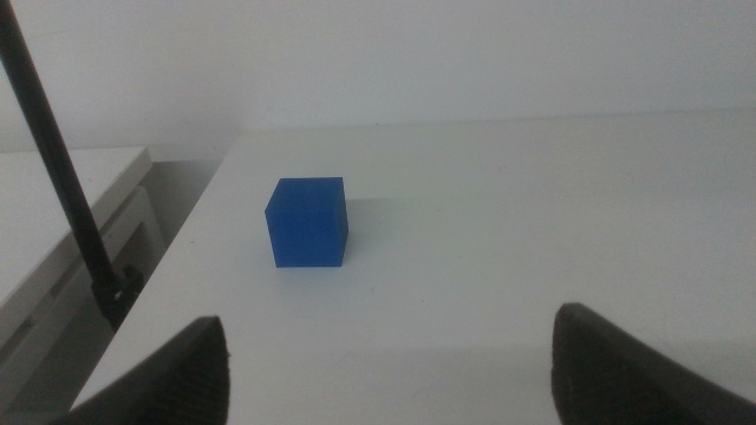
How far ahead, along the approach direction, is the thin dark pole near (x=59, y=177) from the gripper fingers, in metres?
0.296 metres
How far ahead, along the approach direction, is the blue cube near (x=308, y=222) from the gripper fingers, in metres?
0.241 metres
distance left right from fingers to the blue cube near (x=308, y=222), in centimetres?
Left: 5.1 centimetres
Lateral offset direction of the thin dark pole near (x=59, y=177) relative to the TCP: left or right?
Left
